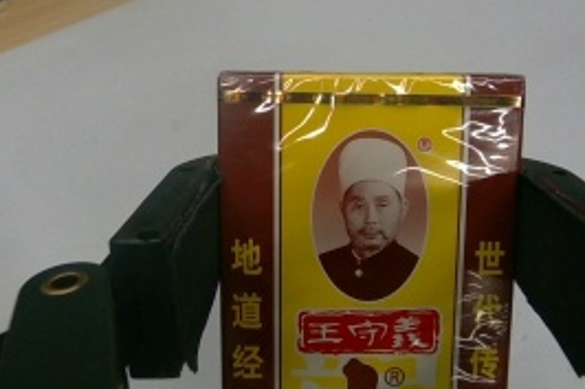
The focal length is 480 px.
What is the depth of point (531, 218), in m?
0.084
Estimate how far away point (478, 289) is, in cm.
8.8
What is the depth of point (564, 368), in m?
0.194
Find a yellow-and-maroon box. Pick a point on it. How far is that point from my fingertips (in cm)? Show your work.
Where the fingertips would meet: at (359, 194), depth ≈ 11.4 cm
Yellow-and-maroon box: at (368, 157), depth ≈ 8.6 cm
Ahead = object depth - fingertip depth = 8.6 - 11.4 = -2.8 cm
Right of the fingertips ≈ -0.1 cm
Down from the fingertips ≈ -0.9 cm
Distance = sqrt(ahead^2 + right^2 + down^2) = sqrt((-2.8)^2 + (-0.1)^2 + (-0.9)^2) = 2.9 cm
